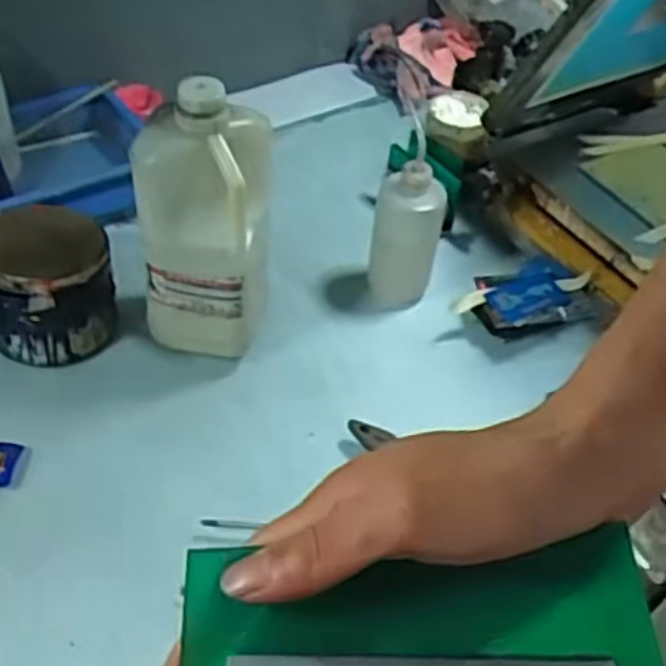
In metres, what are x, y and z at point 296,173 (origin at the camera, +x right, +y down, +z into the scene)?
(-0.052, -0.230, 1.248)

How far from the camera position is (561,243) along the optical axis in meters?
1.03

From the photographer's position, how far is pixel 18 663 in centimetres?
70.1

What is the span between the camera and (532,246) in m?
1.05

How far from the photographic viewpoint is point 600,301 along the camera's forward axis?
96.4 centimetres

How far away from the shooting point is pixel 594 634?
0.27 meters

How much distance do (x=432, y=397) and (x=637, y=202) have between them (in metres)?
0.35

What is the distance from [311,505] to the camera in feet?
0.98

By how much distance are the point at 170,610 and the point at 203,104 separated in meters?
0.44

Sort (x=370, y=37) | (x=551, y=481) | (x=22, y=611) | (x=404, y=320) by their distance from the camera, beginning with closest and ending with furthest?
(x=551, y=481) < (x=22, y=611) < (x=404, y=320) < (x=370, y=37)

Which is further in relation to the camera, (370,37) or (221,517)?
(370,37)

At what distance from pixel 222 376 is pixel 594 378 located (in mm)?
645

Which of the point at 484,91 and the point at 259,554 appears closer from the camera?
the point at 259,554

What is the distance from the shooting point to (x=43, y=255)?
2.832 feet

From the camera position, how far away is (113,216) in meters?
1.07

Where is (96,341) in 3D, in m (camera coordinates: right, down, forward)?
(-0.258, 0.009, 0.948)

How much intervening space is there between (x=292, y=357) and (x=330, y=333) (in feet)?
0.19

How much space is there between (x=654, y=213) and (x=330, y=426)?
1.508 feet

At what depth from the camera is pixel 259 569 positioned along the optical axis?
0.927 feet

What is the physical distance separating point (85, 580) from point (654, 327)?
0.60m

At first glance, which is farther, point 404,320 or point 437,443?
point 404,320

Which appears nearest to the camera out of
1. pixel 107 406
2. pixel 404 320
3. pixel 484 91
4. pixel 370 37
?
pixel 107 406

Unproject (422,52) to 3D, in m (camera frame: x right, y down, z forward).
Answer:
(0.142, -0.443, 1.360)
